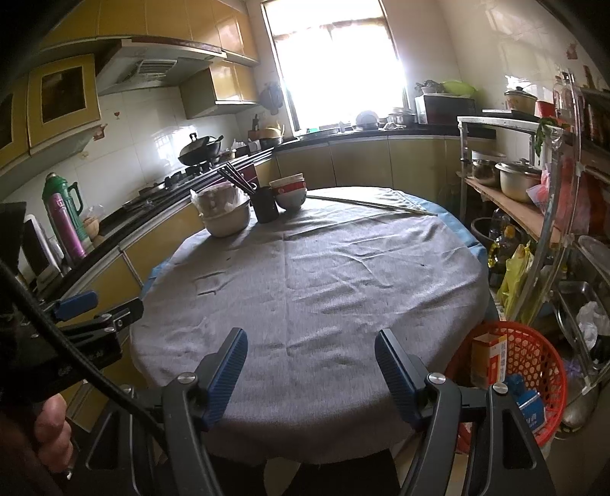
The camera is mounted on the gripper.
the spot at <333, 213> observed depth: 67cm.
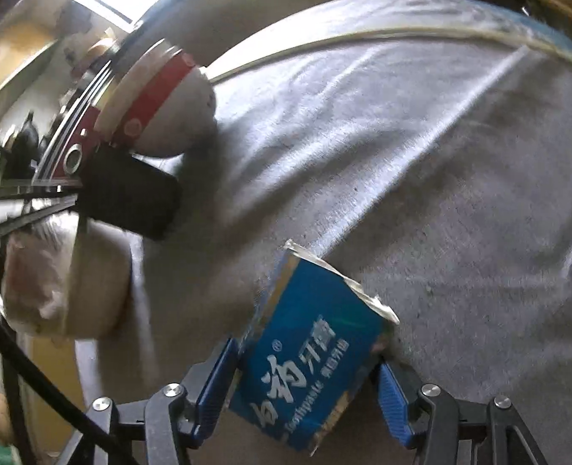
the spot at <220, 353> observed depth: 9cm.
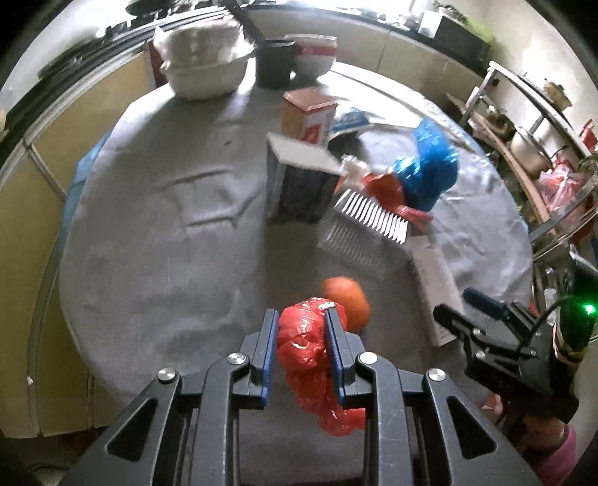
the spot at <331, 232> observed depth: 23cm.
